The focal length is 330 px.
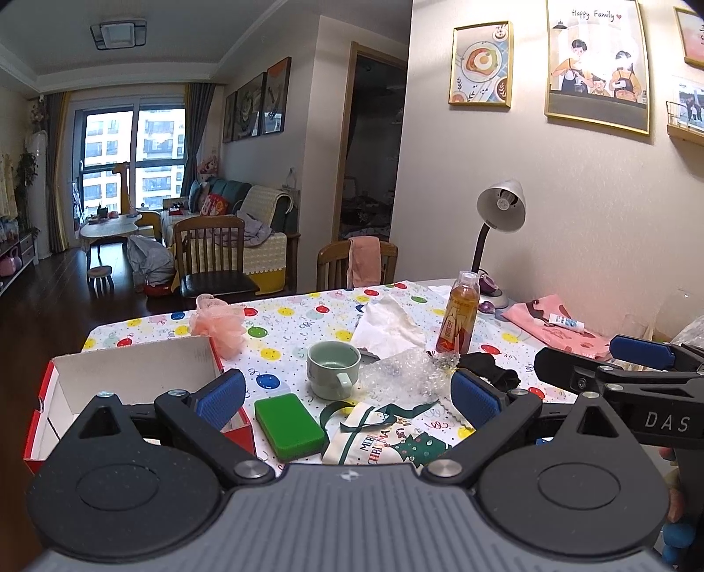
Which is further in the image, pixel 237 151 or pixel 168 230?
pixel 237 151

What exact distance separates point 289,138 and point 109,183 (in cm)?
335.8

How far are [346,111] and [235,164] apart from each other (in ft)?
6.156

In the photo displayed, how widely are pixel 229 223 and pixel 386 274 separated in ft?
3.304

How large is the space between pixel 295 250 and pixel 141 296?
1410 mm

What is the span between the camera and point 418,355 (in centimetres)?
59.3

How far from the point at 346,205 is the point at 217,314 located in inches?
142.56

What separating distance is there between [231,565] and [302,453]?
398 millimetres

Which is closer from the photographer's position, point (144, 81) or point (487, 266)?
point (487, 266)

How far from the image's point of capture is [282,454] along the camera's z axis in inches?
14.93

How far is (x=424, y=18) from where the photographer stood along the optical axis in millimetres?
1108

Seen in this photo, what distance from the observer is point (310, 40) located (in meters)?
1.902

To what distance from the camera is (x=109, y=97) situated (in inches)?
120.18

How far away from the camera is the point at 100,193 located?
12.039ft

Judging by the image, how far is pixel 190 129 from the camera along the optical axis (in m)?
3.906

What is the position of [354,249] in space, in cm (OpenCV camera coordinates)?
(2.6, -19.9, 143.9)

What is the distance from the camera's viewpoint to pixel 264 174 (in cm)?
281.2

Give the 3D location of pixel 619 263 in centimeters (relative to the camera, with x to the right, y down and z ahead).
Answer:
(81.5, -9.3, 74.2)

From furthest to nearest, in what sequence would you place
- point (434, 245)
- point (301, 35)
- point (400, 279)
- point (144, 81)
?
1. point (144, 81)
2. point (301, 35)
3. point (400, 279)
4. point (434, 245)

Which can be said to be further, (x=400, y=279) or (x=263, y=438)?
(x=400, y=279)

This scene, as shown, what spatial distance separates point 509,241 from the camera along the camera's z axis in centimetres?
106.8

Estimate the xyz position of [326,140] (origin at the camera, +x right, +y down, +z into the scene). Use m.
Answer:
(-0.159, -1.124, 2.215)

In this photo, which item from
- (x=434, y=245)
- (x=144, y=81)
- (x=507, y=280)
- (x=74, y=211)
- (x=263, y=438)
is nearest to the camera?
(x=263, y=438)
